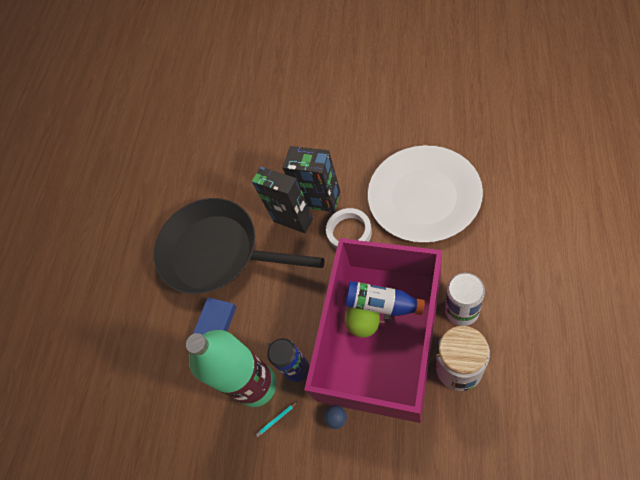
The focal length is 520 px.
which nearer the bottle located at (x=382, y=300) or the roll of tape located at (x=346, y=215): The bottle
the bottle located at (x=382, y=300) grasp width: 4 cm
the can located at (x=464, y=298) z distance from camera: 94 cm
